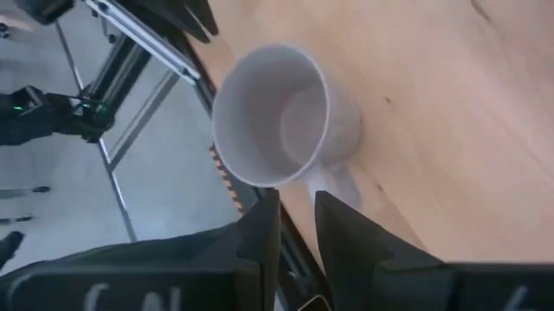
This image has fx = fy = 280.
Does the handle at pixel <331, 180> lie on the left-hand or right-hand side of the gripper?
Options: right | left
right
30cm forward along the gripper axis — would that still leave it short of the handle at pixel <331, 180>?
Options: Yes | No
No
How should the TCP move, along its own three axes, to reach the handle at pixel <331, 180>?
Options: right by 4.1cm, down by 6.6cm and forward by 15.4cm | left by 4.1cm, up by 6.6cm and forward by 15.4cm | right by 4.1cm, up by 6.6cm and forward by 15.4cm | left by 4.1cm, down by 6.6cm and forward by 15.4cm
right by 4.1cm, down by 6.6cm and forward by 15.4cm
